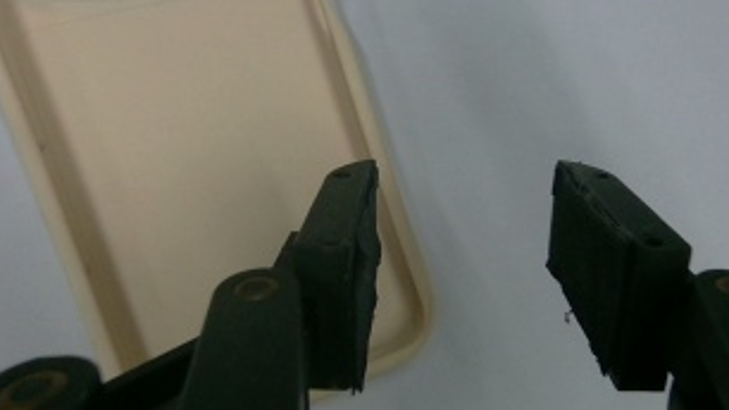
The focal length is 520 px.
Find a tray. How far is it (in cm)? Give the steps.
Position in the image: (163, 44)
Endpoints: (27, 167), (356, 62)
Apparent size = sqrt((356 - 27)**2 + (167 - 62)**2) = 345 px
Real size ~ 8.5 cm
Distance = focal length * real size / apparent size = 520 * 8.5 / 345 = 12.8 cm
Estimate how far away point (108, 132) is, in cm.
12.9
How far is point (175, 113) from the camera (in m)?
0.133
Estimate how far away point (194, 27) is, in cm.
13.5
